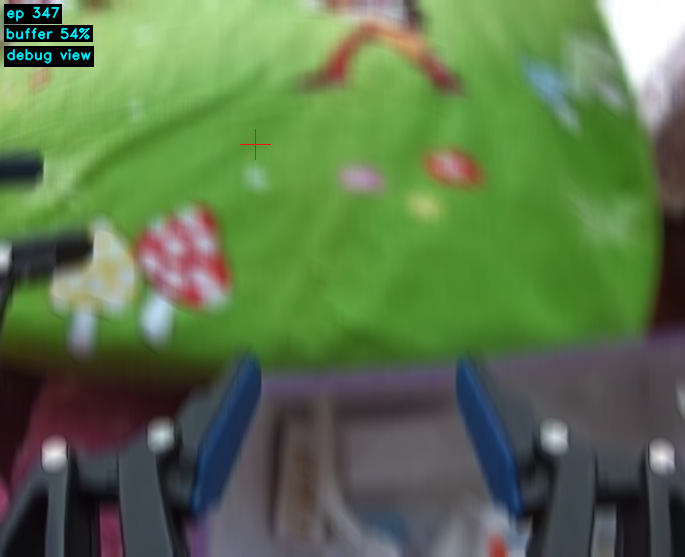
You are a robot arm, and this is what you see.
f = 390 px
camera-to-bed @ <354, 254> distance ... 7 inches
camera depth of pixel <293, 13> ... 11 inches
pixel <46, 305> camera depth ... 7 inches
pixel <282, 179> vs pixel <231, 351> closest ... pixel <231, 351>
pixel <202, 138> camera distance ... 9 inches
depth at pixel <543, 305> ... 7 inches
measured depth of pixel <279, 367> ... 6 inches
